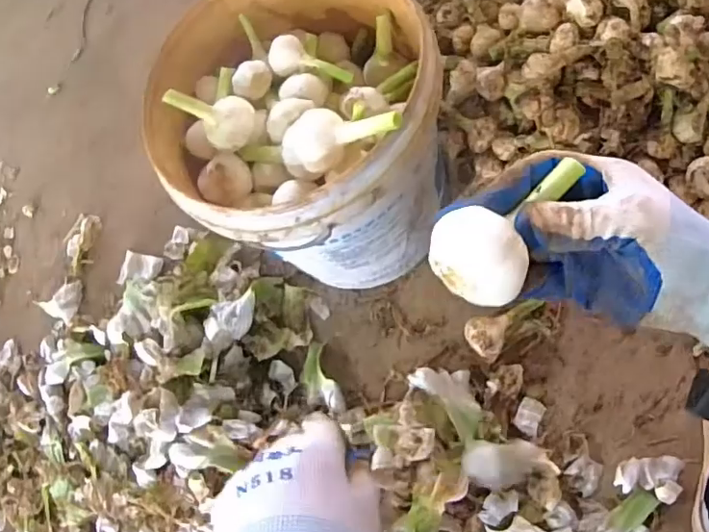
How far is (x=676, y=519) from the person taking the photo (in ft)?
2.254

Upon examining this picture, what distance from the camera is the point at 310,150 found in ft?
1.808

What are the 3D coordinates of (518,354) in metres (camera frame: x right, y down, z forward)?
(0.222, 0.123, 0.791)

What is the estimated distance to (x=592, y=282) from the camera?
33.6cm

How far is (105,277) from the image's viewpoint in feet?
3.449

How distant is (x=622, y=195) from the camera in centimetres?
29.5

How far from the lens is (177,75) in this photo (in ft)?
2.122

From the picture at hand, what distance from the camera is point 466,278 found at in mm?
297

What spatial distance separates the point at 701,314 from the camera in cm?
29.0

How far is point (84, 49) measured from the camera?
1.252m
